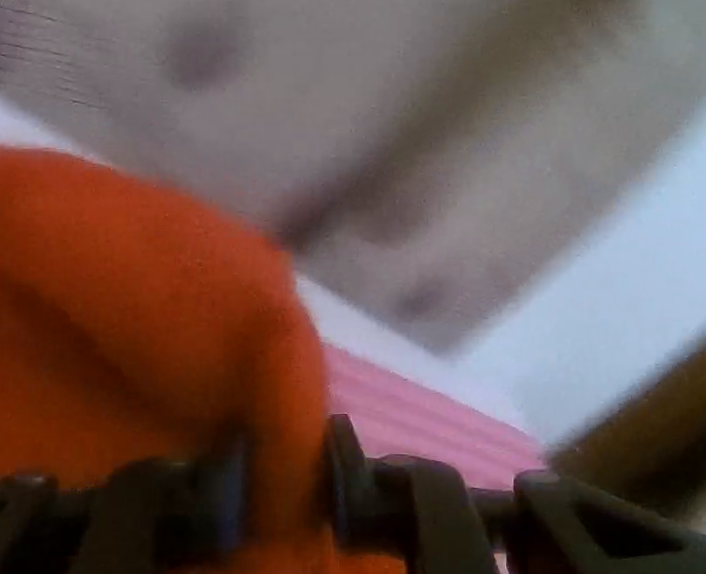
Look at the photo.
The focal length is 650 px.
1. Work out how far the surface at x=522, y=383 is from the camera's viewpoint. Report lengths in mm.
The depth is 748mm.
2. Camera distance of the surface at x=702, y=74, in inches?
I'd say 19.5in.
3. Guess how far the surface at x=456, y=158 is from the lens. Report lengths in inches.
It's 18.8in away.
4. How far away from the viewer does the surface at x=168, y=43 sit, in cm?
Depth: 36.7cm.
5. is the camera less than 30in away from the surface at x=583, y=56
yep
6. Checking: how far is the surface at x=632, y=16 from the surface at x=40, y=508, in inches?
The distance is about 19.7in.
